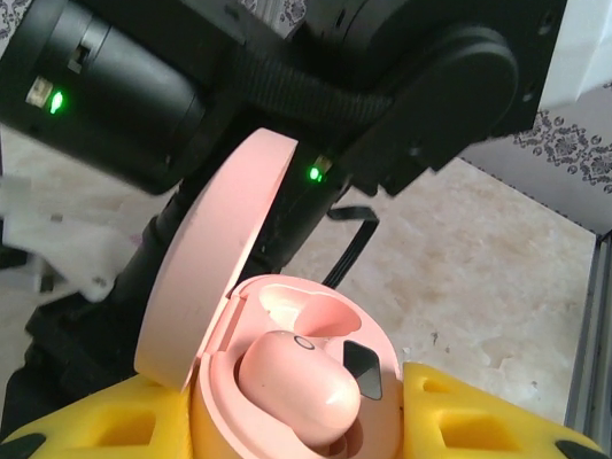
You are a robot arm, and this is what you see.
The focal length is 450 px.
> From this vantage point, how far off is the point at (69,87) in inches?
The point at (69,87) sits about 4.6in away.
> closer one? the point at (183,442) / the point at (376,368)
The point at (183,442), it seems.
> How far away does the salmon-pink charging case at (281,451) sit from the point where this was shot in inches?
Looks like 2.6in.
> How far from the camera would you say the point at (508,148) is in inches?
Roughly 30.1in.
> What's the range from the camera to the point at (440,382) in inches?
It's about 3.2in away.
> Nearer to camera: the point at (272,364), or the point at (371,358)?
Pretty sure it's the point at (272,364).
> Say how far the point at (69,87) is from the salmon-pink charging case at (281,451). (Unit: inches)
That's roughly 4.2in.
